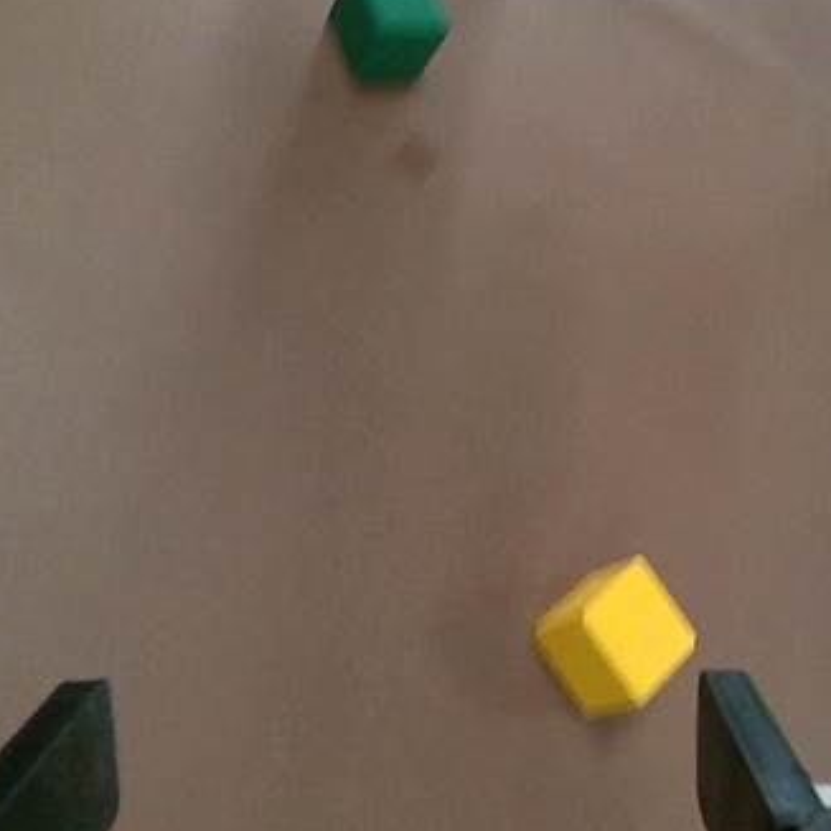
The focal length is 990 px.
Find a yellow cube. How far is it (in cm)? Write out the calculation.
Pixel: (613, 639)
Opposite edges: (559, 680), (672, 602)
Size in the image = √((672 − 559)² + (680 − 602)²) = 137 px
Actual size ≈ 6.9 cm
Depth = focal length × actual size ÷ size in the image = 990 × 6.9 ÷ 137 = 49.9 cm
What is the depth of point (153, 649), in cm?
41.7
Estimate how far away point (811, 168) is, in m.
0.811
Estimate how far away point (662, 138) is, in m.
0.733
